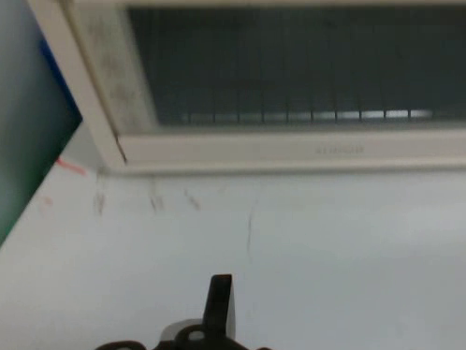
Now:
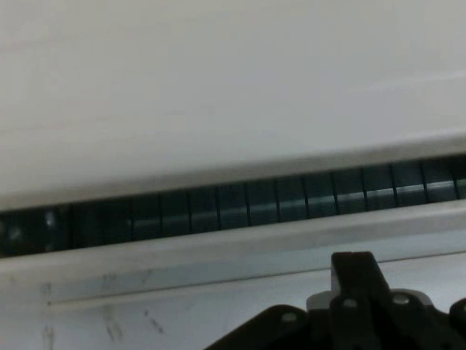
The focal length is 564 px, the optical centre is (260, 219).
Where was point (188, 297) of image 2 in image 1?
[223, 183]
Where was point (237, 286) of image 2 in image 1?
[265, 180]
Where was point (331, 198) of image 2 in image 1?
[353, 112]
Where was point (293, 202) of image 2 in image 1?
[322, 111]
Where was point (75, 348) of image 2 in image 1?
[121, 212]
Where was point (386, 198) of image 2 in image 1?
[399, 116]
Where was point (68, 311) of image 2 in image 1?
[118, 183]
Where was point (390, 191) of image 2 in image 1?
[402, 111]
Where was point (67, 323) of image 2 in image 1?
[116, 192]
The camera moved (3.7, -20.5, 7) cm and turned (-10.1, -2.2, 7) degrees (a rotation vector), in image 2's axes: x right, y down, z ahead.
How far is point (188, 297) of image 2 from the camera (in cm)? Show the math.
In image 1: (223, 183)
Lens distortion: small
Without the rotation = (223, 183) rotated by (10.1, 2.2, -7) degrees = (234, 85)
Disparity in y = 85 − 297 = -212 px
Pixels from centre = 85 − 219 = -134 px
Depth = (focal length × move down − pixels from centre × move ahead) / disparity = (564 × (-20.5) − (-134) × 7) / (-212) = (-11562 − (-938)) / (-212) = -10624 / (-212) = 50.1 cm
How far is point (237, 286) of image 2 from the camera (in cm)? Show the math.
In image 1: (265, 180)
Lens distortion: small
Without the rotation = (265, 180) rotated by (10.1, 2.2, -7) degrees = (276, 76)
Disparity in y = 76 − 286 = -210 px
Pixels from centre = 76 − 219 = -143 px
Depth = (focal length × move down − pixels from centre × move ahead) / disparity = (564 × (-20.5) − (-143) × 7) / (-210) = (-11562 − (-1001)) / (-210) = -10561 / (-210) = 50.3 cm
